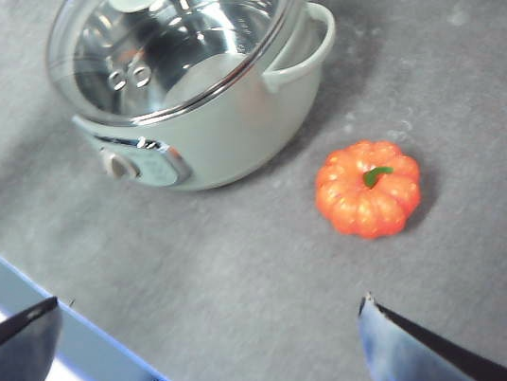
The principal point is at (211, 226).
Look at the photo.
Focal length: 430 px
Give the vector from the gripper fingertips to the lid in inches, in the camera frame with x right, y down, z forward.
Answer: (-3.5, -8.3, 13.8)
In inches, how far is the orange pumpkin from the fingertips along x, y and z, given camera axes x right, y down, z forward? Positive values mean it lies in that axis's positive direction from the fingertips.
Answer: (4.8, -2.4, 7.9)
